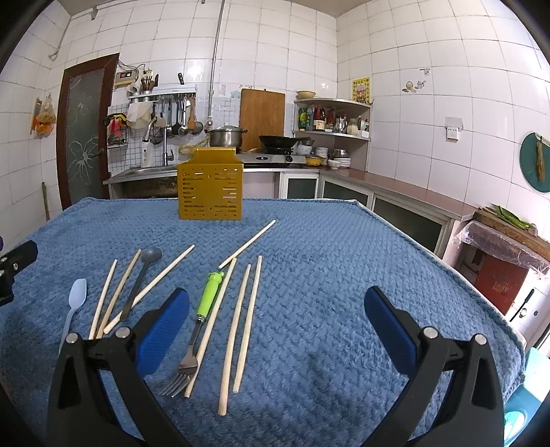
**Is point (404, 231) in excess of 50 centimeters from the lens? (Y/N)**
Y

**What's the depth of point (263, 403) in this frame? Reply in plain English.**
Somewhere near 12.3 centimeters.

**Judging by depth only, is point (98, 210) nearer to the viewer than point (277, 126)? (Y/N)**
Y

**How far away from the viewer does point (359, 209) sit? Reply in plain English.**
Roughly 63.6 centimeters.

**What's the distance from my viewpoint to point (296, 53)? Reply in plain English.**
The camera is 162.4 centimeters from point (296, 53).

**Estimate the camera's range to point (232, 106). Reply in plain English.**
Maybe 163.1 centimeters.

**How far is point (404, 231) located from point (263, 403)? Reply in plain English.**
About 108.4 centimeters.

